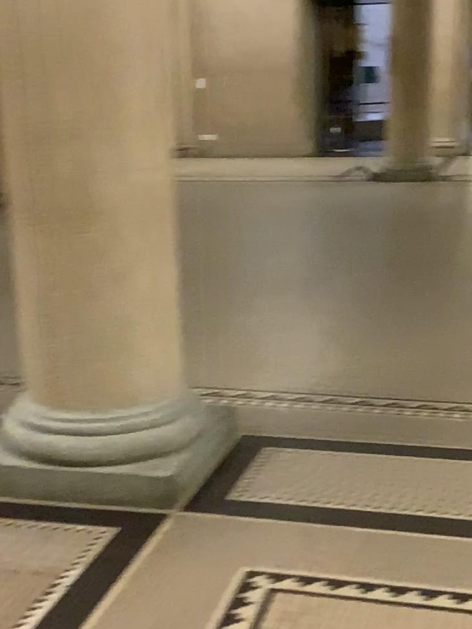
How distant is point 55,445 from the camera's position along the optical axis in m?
3.26

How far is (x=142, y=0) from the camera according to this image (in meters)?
3.03

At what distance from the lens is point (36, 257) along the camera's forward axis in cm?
320

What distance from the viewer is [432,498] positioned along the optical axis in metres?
3.19

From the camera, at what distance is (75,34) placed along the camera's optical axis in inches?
119

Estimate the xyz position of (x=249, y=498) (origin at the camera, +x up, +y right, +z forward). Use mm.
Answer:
(-585, 41, 3255)

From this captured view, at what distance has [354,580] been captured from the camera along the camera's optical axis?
2.70 m

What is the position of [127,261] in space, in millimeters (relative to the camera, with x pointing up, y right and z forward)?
(162, -334, 3197)

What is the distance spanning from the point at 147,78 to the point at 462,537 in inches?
64.2

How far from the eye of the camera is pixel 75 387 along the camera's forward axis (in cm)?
325

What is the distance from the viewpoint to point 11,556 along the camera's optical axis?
114 inches

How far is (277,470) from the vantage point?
11.4ft

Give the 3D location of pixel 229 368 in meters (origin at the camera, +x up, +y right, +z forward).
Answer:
(-0.24, -0.03, 4.61)
